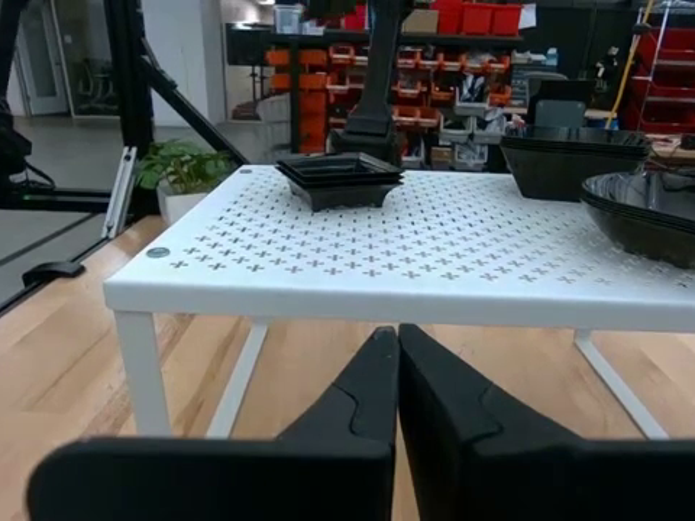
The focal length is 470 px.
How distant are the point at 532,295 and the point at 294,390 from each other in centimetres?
22.9

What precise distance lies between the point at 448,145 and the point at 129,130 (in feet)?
5.164

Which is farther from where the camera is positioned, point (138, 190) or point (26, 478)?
point (138, 190)

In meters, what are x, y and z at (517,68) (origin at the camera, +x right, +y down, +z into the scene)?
(0.817, -0.922, 2.249)

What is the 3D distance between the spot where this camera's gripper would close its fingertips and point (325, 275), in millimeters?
96

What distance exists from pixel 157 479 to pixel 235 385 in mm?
347

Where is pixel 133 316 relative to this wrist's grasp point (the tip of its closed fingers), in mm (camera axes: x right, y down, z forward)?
(-101, 5, 89)

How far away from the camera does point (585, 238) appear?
0.261 metres

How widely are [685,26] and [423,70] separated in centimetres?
210.7

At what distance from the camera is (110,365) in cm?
38.5

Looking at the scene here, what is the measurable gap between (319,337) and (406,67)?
6.244ft

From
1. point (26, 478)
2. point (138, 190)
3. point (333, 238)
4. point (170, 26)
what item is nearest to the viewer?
point (333, 238)

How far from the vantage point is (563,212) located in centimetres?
30.9

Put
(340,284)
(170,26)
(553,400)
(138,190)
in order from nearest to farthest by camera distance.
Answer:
(340,284) < (553,400) < (138,190) < (170,26)

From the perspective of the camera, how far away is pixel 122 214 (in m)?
0.662

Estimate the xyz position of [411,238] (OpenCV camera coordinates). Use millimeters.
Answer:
(34, -12, 249)

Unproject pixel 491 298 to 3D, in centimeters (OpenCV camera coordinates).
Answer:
(5.9, 1.6, 19.1)

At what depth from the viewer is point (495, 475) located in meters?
0.049

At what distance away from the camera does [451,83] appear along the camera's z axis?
209.2cm

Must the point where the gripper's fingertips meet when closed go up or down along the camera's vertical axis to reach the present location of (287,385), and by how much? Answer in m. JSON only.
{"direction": "down", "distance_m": 0.081}

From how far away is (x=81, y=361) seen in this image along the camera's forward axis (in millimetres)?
389

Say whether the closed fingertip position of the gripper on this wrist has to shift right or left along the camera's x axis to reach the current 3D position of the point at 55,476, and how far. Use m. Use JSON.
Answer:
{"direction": "left", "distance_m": 0.032}

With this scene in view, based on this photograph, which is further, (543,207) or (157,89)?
(157,89)

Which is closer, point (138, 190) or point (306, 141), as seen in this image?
point (138, 190)

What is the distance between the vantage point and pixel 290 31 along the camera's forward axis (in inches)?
98.93

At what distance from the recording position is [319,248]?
0.231 metres

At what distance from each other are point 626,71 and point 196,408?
3.274m
